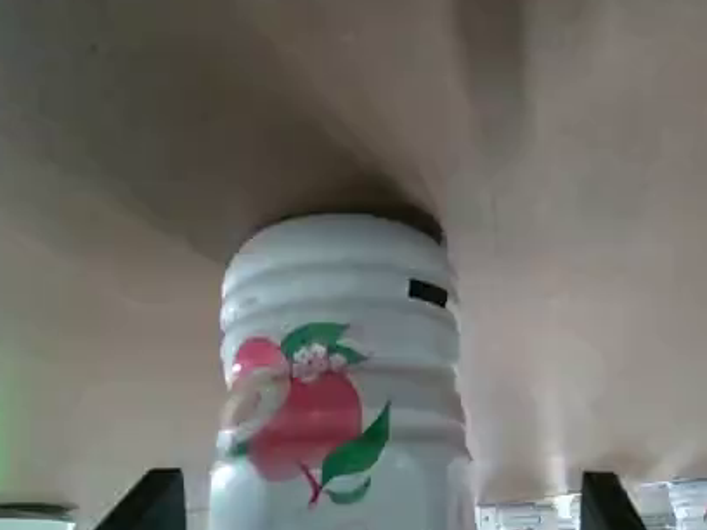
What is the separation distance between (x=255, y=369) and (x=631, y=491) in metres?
0.809

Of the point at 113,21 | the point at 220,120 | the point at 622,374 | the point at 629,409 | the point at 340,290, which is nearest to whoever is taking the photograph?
the point at 113,21

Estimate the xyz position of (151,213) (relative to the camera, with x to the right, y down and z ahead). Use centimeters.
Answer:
(-5.0, -1.3, 17.2)

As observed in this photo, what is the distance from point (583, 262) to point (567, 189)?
46 mm

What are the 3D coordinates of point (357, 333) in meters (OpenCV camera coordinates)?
(0.001, 0.016, 0.155)

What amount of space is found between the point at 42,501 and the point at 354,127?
26.21 inches

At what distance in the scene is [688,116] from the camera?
0.137m

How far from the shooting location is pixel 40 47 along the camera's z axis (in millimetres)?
121

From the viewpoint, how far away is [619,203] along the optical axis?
0.170m

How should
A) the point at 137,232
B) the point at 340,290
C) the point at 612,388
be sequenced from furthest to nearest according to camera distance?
the point at 612,388
the point at 137,232
the point at 340,290

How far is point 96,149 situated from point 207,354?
138mm

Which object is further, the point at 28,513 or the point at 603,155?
the point at 28,513

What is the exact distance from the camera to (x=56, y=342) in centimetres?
25.6

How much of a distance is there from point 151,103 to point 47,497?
2.046ft

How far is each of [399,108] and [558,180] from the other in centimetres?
4.9

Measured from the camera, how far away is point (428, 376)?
0.158 m

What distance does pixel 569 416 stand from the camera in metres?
0.405

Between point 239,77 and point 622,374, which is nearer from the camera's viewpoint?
point 239,77

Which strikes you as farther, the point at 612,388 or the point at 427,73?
the point at 612,388

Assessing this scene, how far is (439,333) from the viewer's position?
0.165 meters

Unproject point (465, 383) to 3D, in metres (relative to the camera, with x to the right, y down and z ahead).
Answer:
(0.055, 0.058, 0.327)

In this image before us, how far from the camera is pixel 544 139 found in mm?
145

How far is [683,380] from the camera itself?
0.335m
